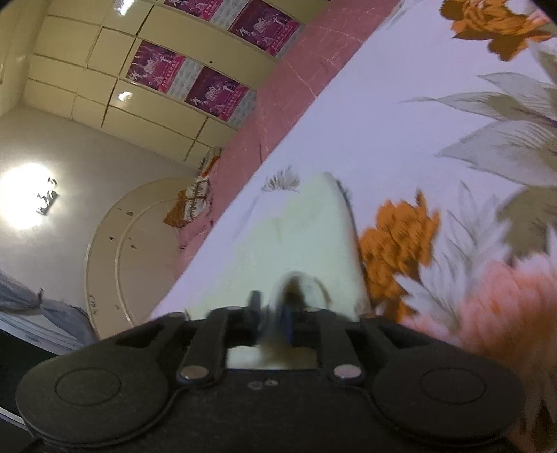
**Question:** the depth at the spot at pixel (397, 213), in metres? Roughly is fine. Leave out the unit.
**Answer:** 0.13

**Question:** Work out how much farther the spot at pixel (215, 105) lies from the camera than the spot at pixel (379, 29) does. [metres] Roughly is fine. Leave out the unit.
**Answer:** 1.90

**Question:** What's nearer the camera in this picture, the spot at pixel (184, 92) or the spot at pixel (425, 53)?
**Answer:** spot at pixel (425, 53)

